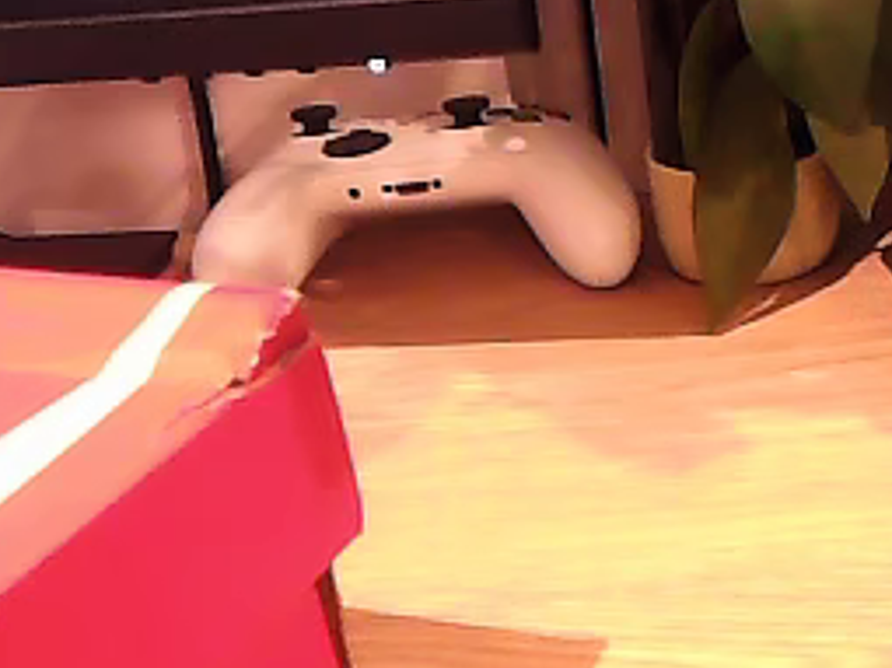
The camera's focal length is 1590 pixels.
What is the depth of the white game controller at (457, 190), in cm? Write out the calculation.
Actual size ≈ 14.1 cm
Opposite edges: (229, 190), (627, 190)
Apparent size = 627 - 229 = 398 px
Distance from the camera = focal length · actual size / apparent size = 1590 · 14.1 / 398 = 56.3 cm
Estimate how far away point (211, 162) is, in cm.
62.5
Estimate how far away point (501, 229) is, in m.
0.61
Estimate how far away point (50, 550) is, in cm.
23.1
